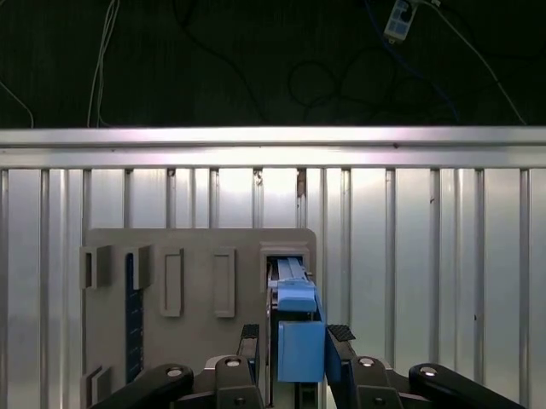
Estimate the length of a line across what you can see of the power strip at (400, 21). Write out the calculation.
Physical span ≈ 7.3 cm
Edges: (390, 17), (410, 25)
Span in the image = √((410 - 390)² + (25 - 17)²) = 22 px
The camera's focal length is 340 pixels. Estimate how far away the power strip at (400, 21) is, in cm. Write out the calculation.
Distance = focal length · physical span / span in the image = 340 · 7.3 / 22 = 112.8 cm
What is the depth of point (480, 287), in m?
0.304
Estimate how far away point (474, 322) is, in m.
0.305
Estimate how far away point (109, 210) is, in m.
0.313
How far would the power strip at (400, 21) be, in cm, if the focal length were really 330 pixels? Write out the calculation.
Distance = focal length · physical span / span in the image = 330 · 7.3 / 22 = 109.5 cm
